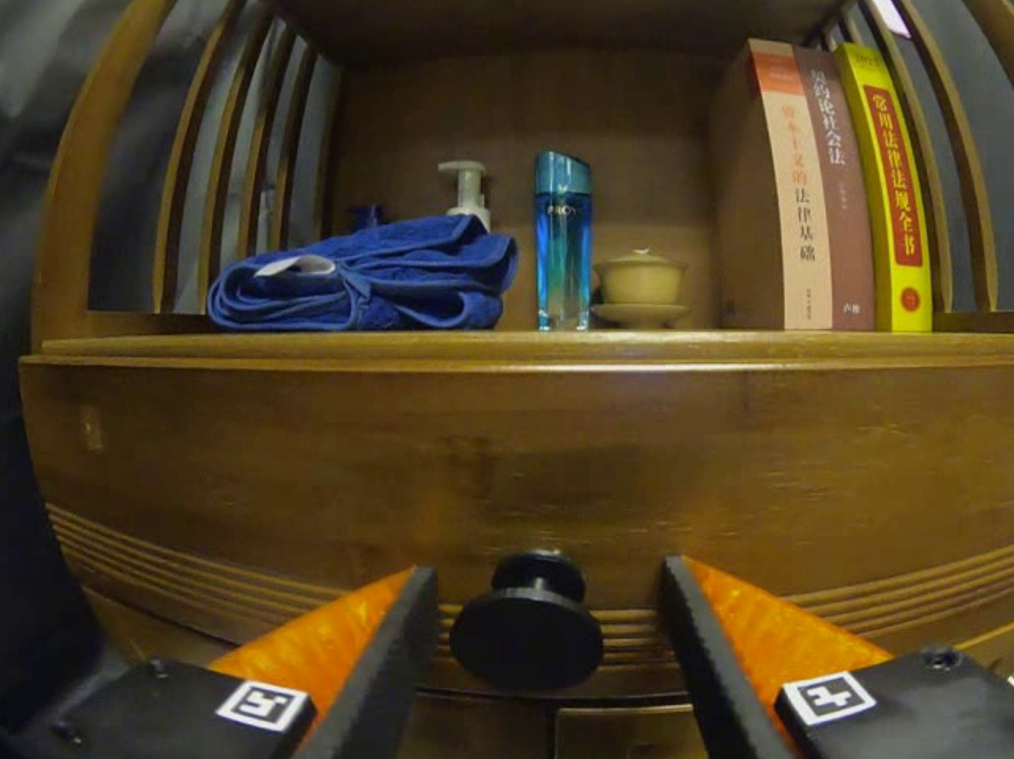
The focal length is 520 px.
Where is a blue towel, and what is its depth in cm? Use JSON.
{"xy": [416, 272], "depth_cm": 28.4}
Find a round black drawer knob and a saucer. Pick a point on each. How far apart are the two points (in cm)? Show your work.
Round black drawer knob: pixel (521, 636), depth ≈ 12.8 cm
Saucer: pixel (641, 317), depth ≈ 44.4 cm
Difference in the image plane ≈ 16.2 cm
Depth difference = 44.4 − 12.8 = 31.6 cm
Straight-line distance = √(difference in the image plane² + depth difference²) = √(16.2² + 31.6²) = 35.5 cm
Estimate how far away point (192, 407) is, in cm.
16.5
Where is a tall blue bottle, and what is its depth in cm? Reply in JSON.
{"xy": [563, 225], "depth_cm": 46.2}
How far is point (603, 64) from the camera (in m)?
0.506
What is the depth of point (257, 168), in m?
0.373
